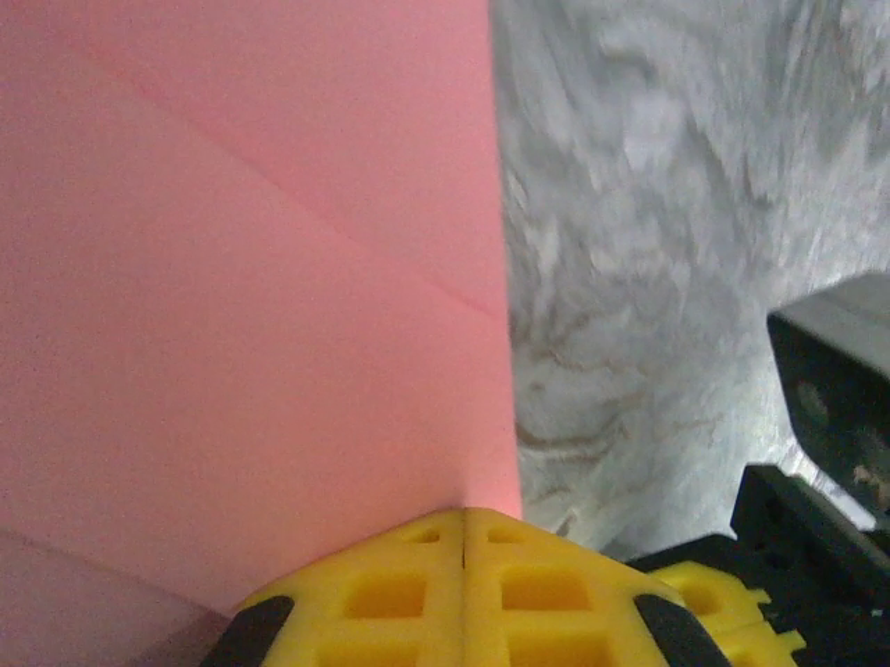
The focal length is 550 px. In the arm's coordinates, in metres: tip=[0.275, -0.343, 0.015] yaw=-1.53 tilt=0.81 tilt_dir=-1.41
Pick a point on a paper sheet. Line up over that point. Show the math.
Paper sheet: at (252, 278)
Where the gripper would land: (451, 533)
Error right in the picture ≈ -0.030 m
Error up in the picture ≈ 0.052 m
Picture right, in the arm's axes = (cos(yaw), sin(yaw)) = (cos(-1.53), sin(-1.53)) = (0.041, -0.999)
Picture up, in the arm's axes = (-sin(yaw), cos(yaw)) = (0.999, 0.041)
Move = error right · picture right + error up · picture up = -0.030 · (0.041, -0.999) + 0.052 · (0.999, 0.041) = (0.051, 0.032) m
Target = tip + move = (0.275, -0.343) + (0.051, 0.032) = (0.326, -0.311) m
Length of the move = √(0.051² + 0.032²) = 0.060 m
Lined up to begin with (within 0.02 m)? 0.060 ≥ 0.02, so no
